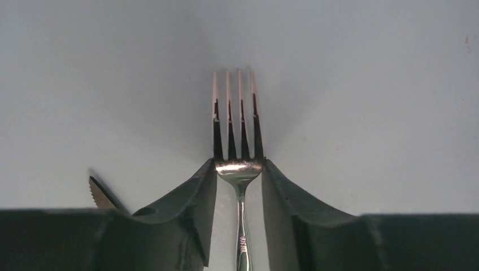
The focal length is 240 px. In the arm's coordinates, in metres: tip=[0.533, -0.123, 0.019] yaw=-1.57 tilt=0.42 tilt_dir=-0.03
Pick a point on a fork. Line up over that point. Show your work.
Fork: at (238, 170)
Spot straight below the gripper: (239, 163)
Error right in the image: about -0.001 m
Error up in the image: about 0.001 m
Image right, in the arm's axes = (cos(yaw), sin(yaw)) = (cos(-1.57), sin(-1.57)) = (0.001, -1.000)
Image up, in the arm's axes = (-sin(yaw), cos(yaw)) = (1.000, 0.001)
Move = error right * image right + error up * image up = -0.001 * (0.001, -1.000) + 0.001 * (1.000, 0.001) = (0.001, 0.001) m
Goal = tip + move = (0.533, -0.123) + (0.001, 0.001) = (0.534, -0.122) m
Length of the move = sqrt(0.001^2 + 0.001^2) = 0.001 m
Lined up already (within 0.02 m)? 0.001 < 0.02, so yes
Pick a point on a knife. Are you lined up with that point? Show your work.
Knife: at (107, 201)
Spot straight below the gripper: (239, 163)
Error right in the image: about -0.089 m
Error up in the image: about -0.031 m
Image right, in the arm's axes = (cos(yaw), sin(yaw)) = (cos(-1.57), sin(-1.57)) = (0.001, -1.000)
Image up, in the arm's axes = (-sin(yaw), cos(yaw)) = (1.000, 0.001)
Move = error right * image right + error up * image up = -0.089 * (0.001, -1.000) + (-0.031) * (1.000, 0.001) = (-0.031, 0.089) m
Goal = tip + move = (0.533, -0.123) + (-0.031, 0.089) = (0.502, -0.034) m
Length of the move = sqrt((-0.031)^2 + 0.089^2) = 0.094 m
Lined up (within 0.02 m)? 0.094 >= 0.02, so no
